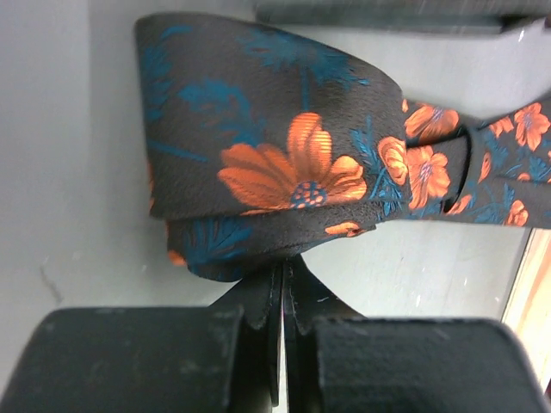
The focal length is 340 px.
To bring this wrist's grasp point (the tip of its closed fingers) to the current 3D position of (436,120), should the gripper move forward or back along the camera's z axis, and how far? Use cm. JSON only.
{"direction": "forward", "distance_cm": 2.9}

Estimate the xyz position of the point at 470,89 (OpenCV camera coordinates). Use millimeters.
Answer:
(115, -71, 201)

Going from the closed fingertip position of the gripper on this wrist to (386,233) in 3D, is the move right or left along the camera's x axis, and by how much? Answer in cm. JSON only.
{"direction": "right", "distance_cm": 6.0}

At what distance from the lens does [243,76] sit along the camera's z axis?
90mm

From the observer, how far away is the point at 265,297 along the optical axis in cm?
8.6

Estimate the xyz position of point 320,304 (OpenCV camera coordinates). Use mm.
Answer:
(10, 23, 81)

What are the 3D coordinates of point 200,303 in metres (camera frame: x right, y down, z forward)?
(-0.033, 0.040, 0.138)

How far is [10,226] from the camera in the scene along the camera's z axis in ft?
0.316

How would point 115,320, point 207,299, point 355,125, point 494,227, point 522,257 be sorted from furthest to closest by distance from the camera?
point 522,257 → point 494,227 → point 207,299 → point 355,125 → point 115,320

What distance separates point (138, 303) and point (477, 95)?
22.0cm

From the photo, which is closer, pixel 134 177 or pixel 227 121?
pixel 227 121

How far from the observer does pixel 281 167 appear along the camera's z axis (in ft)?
0.312

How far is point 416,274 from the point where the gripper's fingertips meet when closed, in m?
0.120

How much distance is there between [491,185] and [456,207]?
4.2 cm

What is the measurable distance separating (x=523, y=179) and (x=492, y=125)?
0.058 meters

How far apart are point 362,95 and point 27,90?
3.87 inches

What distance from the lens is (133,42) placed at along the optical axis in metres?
0.100

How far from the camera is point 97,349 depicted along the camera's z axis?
32 mm

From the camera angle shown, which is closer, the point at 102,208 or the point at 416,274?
the point at 102,208

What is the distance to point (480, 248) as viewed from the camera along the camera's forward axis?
0.876ft

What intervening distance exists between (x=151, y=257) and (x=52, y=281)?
31 millimetres

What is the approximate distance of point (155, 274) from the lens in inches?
4.89

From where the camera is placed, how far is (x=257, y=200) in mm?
92

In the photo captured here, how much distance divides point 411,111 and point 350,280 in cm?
9.5

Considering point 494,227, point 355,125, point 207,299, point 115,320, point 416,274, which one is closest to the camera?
point 115,320

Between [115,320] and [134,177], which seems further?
[134,177]

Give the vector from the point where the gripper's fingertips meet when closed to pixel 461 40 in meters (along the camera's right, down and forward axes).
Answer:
(0.100, -0.111, 0.035)
